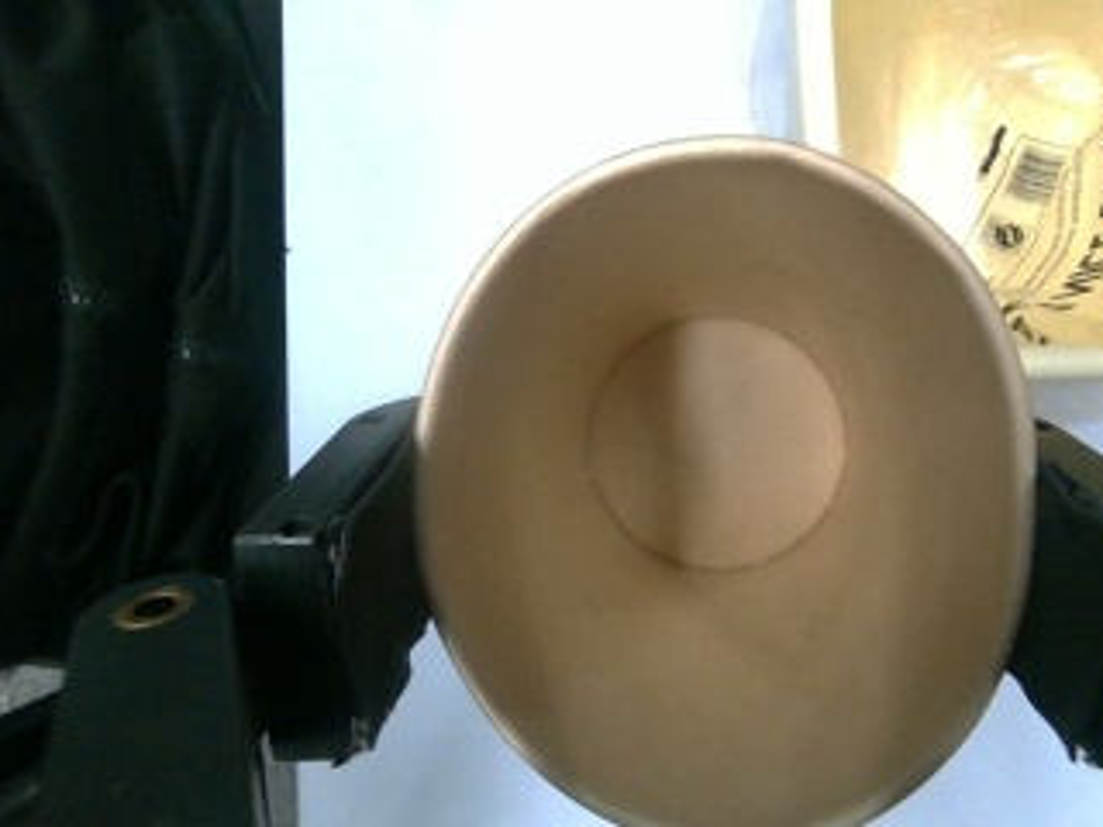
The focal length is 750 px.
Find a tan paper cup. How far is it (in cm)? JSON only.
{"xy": [722, 470], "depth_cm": 15.4}
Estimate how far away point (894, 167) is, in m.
0.308
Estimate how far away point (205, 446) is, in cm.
34.0
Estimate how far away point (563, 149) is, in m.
0.329
